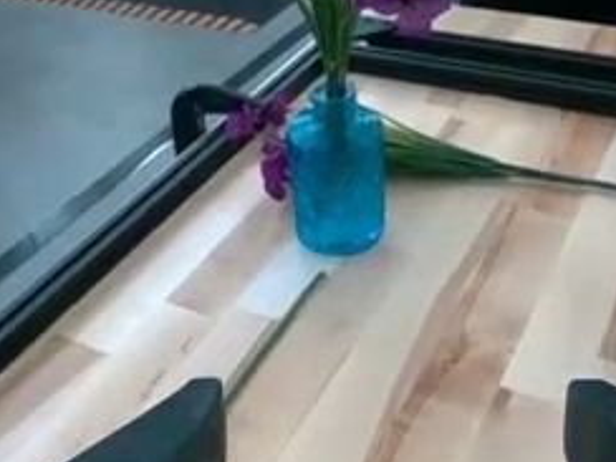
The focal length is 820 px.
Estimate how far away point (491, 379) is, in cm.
46.1
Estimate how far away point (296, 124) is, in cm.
53.6
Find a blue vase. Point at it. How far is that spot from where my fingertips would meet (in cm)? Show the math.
Where the fingertips would meet: at (401, 413), depth ≈ 11.0 cm
Blue vase: at (337, 132), depth ≈ 51.7 cm
Forward = object depth − fingertip depth = 51.7 − 11.0 = 40.7 cm
Right of the fingertips ≈ -0.3 cm
Down from the fingertips ≈ -10.6 cm
Straight-line distance = √(forward² + right² + down²) = √(40.7² + (-0.3)² + (-10.6)²) = 42.1 cm
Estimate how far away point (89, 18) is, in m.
3.092
